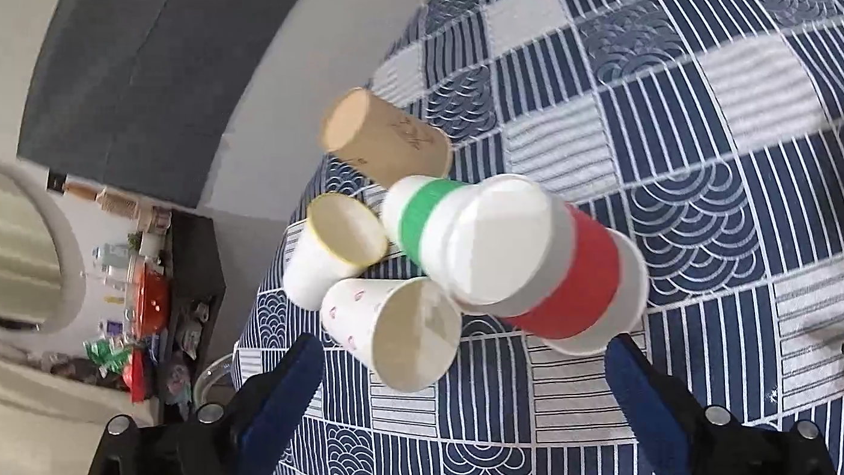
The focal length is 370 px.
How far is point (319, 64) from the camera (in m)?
0.818
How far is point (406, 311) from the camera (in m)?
0.231
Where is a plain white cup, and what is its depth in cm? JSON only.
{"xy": [341, 239], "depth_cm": 27.6}
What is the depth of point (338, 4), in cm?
74.3
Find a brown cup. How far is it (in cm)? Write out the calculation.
Pixel: (388, 144)
Edges: (368, 176), (403, 111)
Apparent span = sqrt((403 - 368)**2 + (176 - 111)**2) = 74 px
Real span ~ 5.3 cm
Distance = focal length * real span / apparent span = 370 * 5.3 / 74 = 26.5 cm
